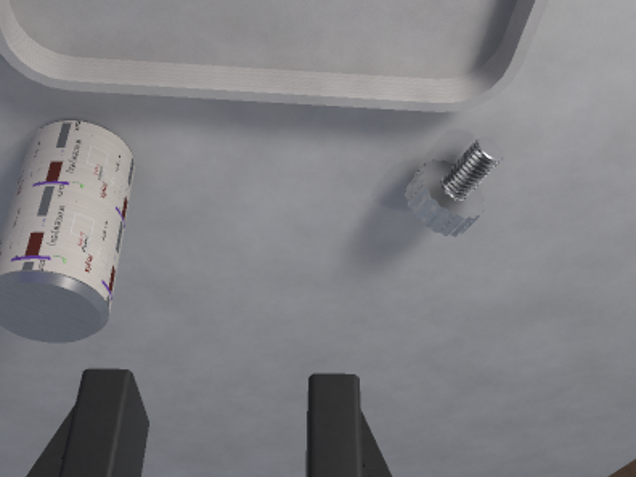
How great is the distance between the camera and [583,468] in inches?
34.72

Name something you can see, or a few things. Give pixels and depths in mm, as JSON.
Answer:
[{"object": "can", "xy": [63, 235], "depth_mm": 372}, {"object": "bolt", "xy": [453, 188], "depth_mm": 447}]

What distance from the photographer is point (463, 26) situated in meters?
0.390

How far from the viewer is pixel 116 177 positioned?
0.420 m

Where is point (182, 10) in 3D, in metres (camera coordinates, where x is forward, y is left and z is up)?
(0.374, 0.071, 0.119)

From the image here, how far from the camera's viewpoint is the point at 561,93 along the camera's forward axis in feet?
1.420

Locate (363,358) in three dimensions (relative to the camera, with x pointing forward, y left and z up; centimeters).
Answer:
(66.4, -4.2, -11.1)

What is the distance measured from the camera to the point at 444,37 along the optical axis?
395mm

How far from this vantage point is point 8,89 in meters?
0.412

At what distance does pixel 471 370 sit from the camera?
687 mm

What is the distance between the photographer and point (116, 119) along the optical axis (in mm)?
433
